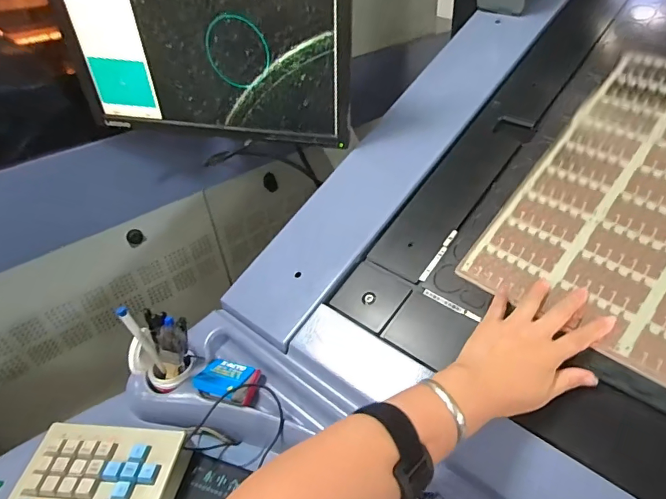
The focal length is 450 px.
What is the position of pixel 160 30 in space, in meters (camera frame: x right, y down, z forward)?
(-0.216, -0.277, 0.628)

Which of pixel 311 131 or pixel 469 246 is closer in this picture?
pixel 469 246

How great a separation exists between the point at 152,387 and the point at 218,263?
613 mm

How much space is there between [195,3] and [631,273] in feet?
1.94

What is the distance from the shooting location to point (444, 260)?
51.9cm

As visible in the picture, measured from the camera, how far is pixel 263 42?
0.61 meters

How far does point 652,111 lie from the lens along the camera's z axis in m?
0.53

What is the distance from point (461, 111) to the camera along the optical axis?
2.104ft

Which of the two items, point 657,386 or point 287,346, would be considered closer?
point 657,386

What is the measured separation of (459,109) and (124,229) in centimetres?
68.1

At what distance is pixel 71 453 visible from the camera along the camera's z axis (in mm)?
494

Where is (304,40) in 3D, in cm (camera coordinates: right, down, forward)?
(-3.2, -26.2, 60.0)

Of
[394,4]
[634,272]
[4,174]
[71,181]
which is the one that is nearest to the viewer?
[634,272]

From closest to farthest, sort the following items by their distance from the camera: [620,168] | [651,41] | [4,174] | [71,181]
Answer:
[620,168] → [651,41] → [4,174] → [71,181]

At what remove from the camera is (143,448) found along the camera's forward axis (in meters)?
0.49

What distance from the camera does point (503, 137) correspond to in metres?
0.59

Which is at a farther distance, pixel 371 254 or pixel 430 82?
pixel 430 82

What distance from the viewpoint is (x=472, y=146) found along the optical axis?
1.972ft

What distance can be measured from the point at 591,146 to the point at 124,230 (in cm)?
83.9

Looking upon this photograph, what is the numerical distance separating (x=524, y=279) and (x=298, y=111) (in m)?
0.39

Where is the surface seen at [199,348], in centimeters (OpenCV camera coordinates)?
(-16.0, 12.2, 56.2)

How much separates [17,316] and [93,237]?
18.9cm

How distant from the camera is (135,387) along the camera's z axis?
1.854ft
